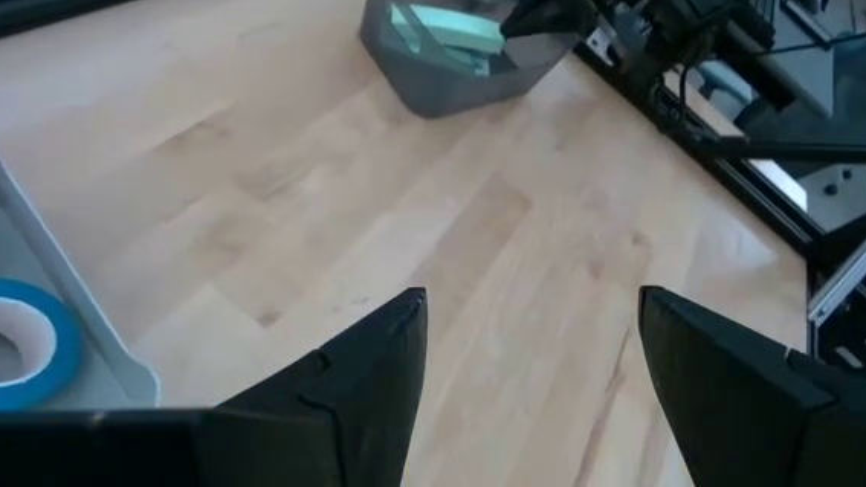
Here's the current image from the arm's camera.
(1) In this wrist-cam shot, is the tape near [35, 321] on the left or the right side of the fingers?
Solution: left
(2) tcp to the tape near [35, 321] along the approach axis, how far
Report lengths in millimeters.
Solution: 105
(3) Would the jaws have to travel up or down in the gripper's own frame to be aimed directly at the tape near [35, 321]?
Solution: down
